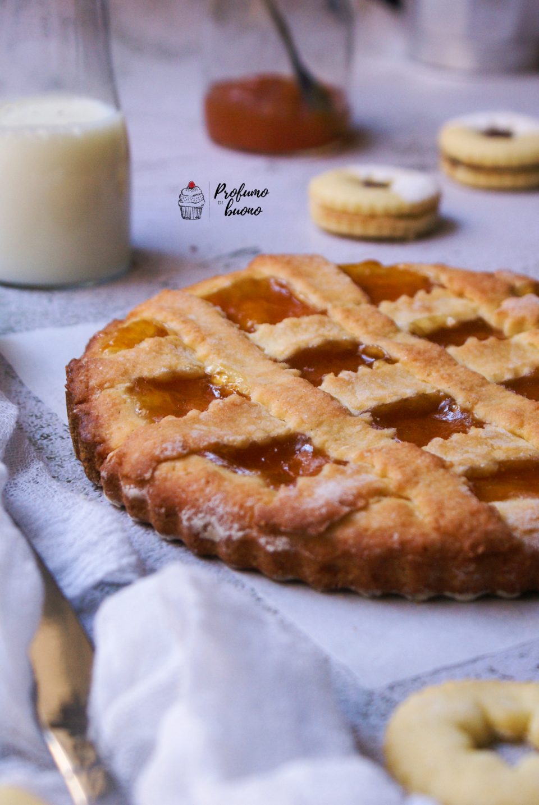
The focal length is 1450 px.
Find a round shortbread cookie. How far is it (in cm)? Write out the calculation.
Location: (374, 202)
Edge pixels: (309, 197), (437, 205)
Apparent size = sqrt((437 - 309)**2 + (205 - 197)**2) = 128 px
Real size ~ 6.2 cm
Distance from the camera = focal length * real size / apparent size = 1450 * 6.2 / 128 = 70.2 cm
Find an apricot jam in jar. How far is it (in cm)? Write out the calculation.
Location: (272, 115)
Edge pixels: (205, 109), (346, 122)
Apparent size = sqrt((346 - 205)**2 + (122 - 109)**2) = 142 px
Real size ~ 7.6 cm
Distance from the camera = focal length * real size / apparent size = 1450 * 7.6 / 142 = 77.6 cm
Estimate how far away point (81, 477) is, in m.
0.52
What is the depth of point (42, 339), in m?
0.59
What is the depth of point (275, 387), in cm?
50.9
